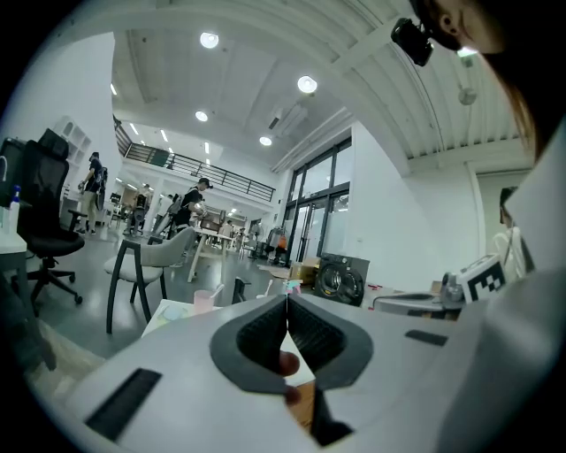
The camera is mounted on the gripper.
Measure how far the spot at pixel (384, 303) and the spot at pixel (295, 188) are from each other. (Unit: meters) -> Approx. 5.86 m
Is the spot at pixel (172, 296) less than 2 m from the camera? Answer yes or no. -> Yes
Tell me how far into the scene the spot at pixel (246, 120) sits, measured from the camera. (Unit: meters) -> Approx. 4.74 m
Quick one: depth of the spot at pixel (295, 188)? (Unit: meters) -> Approx. 5.73 m
